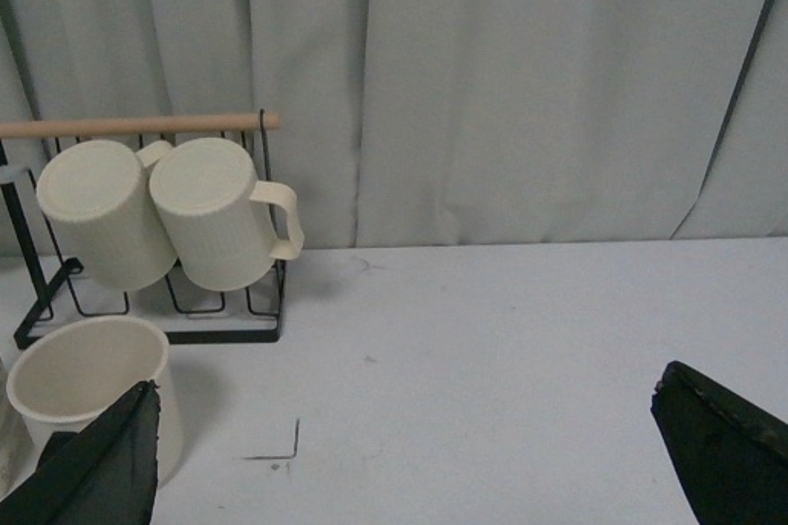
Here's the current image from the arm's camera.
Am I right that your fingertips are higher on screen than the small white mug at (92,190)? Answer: Nope.
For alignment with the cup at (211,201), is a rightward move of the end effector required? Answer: Nope
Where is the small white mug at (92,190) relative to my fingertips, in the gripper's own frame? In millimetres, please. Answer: The gripper should go 174 mm left, 106 mm down and 305 mm forward.
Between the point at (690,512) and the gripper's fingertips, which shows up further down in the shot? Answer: In the shot, the point at (690,512) appears further down.
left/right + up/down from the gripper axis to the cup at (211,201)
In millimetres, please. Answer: In the gripper frame, pointing the fingers straight at the cup at (211,201) calls for a shift of 90 mm left and 109 mm down.
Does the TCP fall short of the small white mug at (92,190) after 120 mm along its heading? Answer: Yep
